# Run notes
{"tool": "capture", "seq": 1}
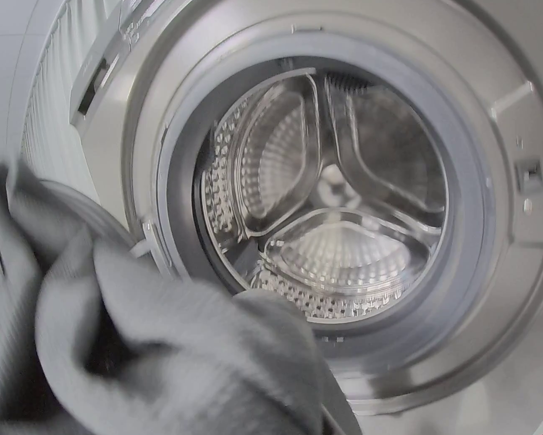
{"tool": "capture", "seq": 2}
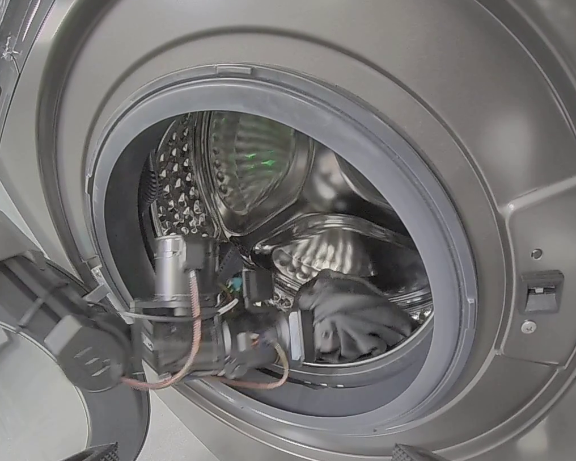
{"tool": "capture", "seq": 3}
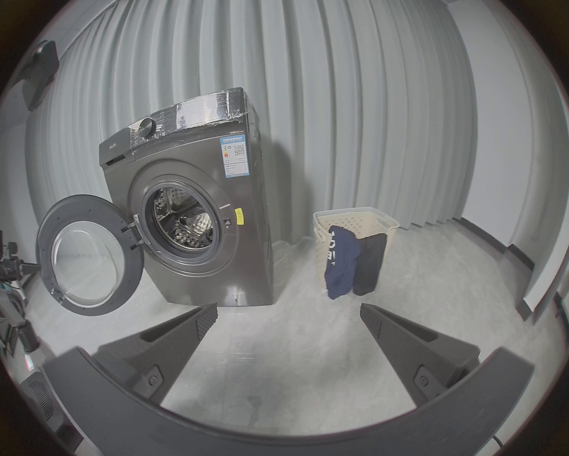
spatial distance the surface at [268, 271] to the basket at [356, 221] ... 566 mm
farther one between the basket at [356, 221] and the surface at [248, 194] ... The basket at [356, 221]
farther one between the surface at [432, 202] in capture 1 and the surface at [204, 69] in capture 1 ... The surface at [432, 202] in capture 1
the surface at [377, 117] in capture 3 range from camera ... 773 mm
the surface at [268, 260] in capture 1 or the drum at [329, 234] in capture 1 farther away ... The surface at [268, 260] in capture 1
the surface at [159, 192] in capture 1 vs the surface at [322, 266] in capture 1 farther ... The surface at [322, 266] in capture 1
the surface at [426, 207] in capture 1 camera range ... 382 mm
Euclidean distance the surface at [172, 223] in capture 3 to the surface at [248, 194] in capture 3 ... 589 mm
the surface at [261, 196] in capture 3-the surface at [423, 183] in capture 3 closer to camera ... The surface at [261, 196] in capture 3
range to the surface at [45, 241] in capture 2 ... 304 mm
